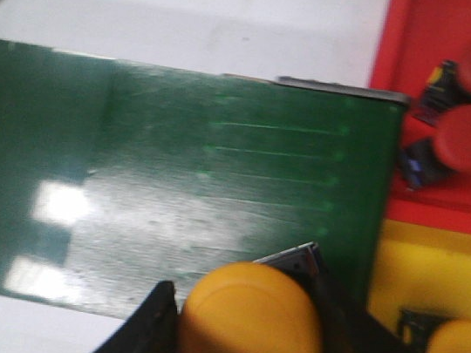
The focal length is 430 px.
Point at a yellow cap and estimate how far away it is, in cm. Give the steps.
Location: (249, 329)
Opposite edges: (179, 338), (320, 338)
Size in the image = 320 - 179 = 141 px
Real size ~ 3.3 cm
Depth = focal length * real size / size in the image = 430 * 3.3 / 141 = 10.1 cm
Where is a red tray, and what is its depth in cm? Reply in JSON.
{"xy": [428, 28], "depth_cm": 32.2}
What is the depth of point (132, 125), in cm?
25.5
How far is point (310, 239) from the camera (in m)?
0.240
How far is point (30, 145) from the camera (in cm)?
25.8
